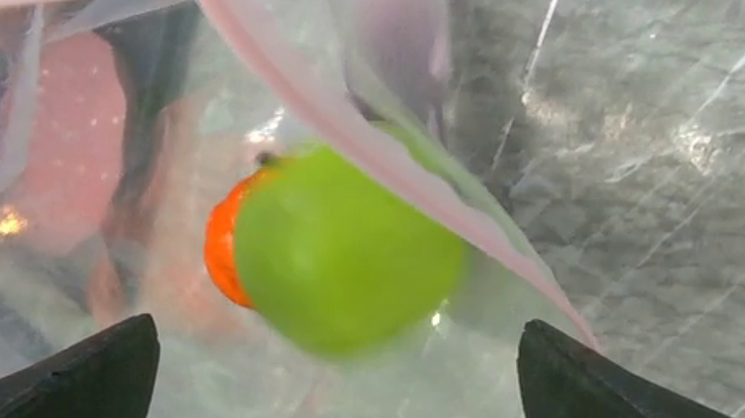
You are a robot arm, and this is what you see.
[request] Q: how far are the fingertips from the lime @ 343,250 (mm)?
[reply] 81
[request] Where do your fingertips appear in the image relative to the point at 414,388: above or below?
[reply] above
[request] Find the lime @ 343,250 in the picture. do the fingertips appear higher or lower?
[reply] lower
